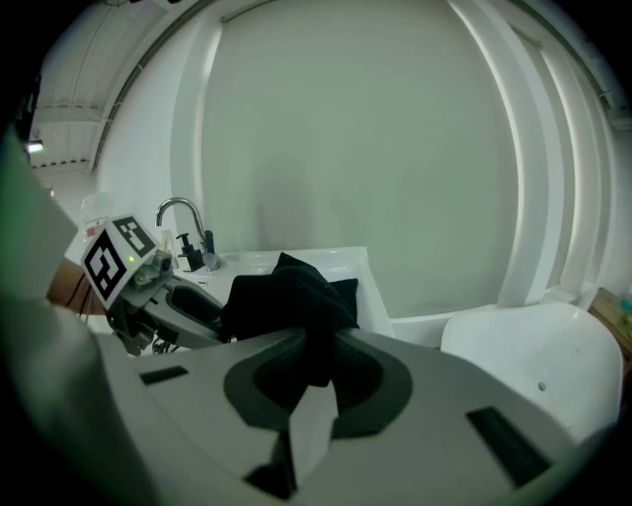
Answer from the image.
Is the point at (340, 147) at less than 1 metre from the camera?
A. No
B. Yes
B

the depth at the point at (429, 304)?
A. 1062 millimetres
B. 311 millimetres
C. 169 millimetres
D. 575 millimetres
D

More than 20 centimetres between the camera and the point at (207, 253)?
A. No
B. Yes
B

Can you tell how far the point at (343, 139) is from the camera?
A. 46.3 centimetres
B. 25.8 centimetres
A

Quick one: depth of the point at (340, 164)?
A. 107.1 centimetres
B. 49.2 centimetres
B

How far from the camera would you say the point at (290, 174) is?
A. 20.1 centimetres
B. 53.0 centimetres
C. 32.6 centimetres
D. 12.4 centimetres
B

